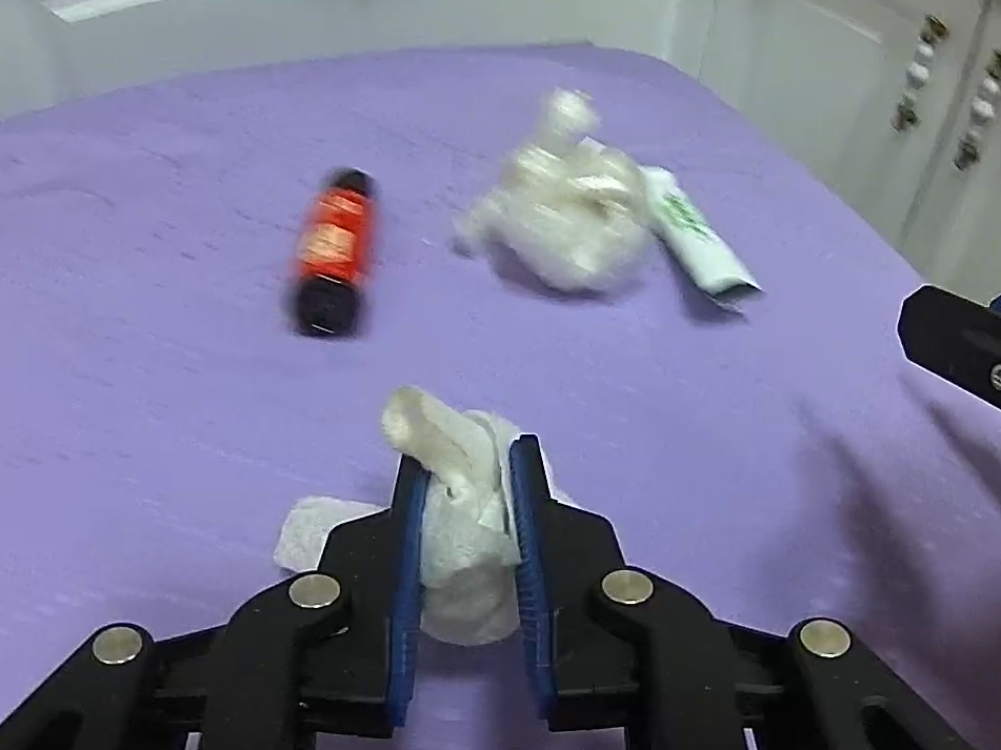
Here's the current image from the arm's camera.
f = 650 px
How wide do my fingers need to spread to hold the red bottle at x=339, y=228 in inches? Tell me briefly.
Answer:
The red bottle at x=339, y=228 measures 0.8 inches across.
